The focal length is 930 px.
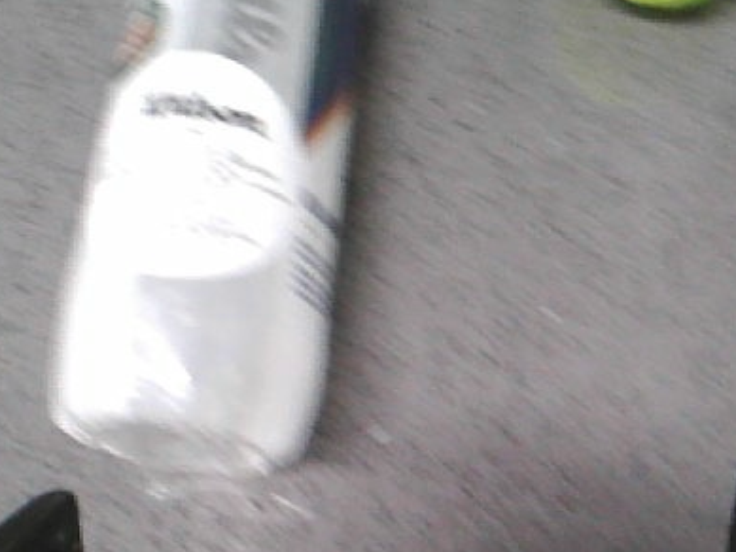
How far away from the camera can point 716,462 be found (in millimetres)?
289

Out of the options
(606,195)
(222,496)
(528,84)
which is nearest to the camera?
(222,496)

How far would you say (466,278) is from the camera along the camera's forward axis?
31.9cm

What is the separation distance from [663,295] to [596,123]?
7.1 cm

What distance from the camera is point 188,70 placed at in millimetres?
272

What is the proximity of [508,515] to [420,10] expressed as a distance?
0.20 m

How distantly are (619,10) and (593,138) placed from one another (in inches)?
2.41

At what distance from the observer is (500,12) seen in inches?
14.47

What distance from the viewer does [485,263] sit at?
0.32m

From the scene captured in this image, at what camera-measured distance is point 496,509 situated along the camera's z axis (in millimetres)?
285

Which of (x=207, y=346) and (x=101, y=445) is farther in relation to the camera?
(x=101, y=445)

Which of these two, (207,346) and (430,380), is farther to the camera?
(430,380)

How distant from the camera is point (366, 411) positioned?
300 millimetres

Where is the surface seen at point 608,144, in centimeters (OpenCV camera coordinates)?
(8.8, -4.8, 34.0)

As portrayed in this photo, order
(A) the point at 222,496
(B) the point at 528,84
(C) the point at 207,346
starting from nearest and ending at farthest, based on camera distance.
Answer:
1. (C) the point at 207,346
2. (A) the point at 222,496
3. (B) the point at 528,84

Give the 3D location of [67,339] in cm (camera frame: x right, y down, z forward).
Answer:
(-8.0, 1.7, 25.1)

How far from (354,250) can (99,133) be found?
0.351ft

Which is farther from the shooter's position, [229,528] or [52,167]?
[52,167]

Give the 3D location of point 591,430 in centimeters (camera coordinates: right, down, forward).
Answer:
(7.1, 4.9, 29.5)

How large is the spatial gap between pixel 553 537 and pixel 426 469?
4.3cm

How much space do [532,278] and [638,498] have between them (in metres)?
0.08

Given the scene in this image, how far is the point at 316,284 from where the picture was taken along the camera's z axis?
0.27 meters

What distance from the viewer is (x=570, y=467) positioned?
0.29 meters
